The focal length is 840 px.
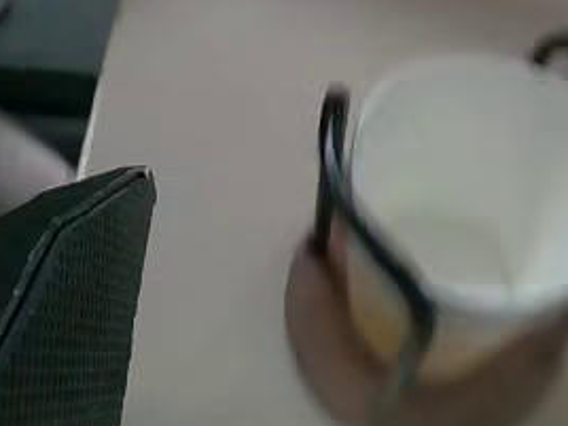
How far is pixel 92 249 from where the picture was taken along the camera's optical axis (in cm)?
8.5

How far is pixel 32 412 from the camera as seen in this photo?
0.071 metres

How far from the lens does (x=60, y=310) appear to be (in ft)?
0.250

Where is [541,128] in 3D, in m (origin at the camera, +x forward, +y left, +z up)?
(0.225, -0.071, 0.023)

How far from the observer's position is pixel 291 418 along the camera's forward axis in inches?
11.76

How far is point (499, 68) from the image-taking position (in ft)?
0.709

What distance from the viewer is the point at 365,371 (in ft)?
0.979

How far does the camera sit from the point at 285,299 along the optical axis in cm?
31.3

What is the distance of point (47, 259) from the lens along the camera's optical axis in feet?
0.248

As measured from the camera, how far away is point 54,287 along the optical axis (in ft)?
0.246
